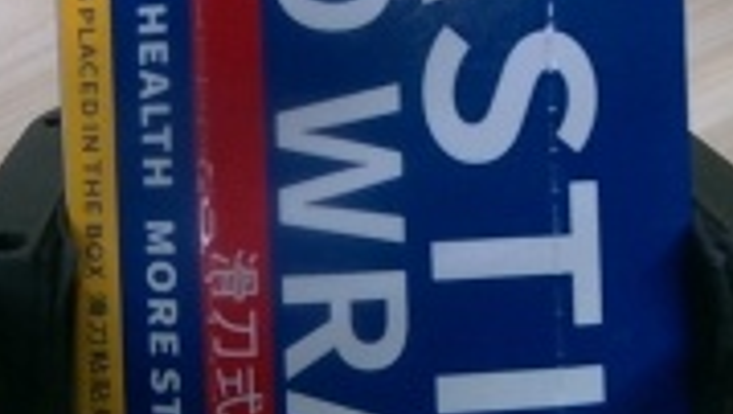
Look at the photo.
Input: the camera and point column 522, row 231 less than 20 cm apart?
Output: yep
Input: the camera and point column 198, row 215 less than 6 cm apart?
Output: nope
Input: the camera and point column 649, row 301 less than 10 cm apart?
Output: yep
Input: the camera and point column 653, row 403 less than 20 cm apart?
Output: yep
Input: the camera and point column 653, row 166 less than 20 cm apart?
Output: yep
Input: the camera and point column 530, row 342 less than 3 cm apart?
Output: nope
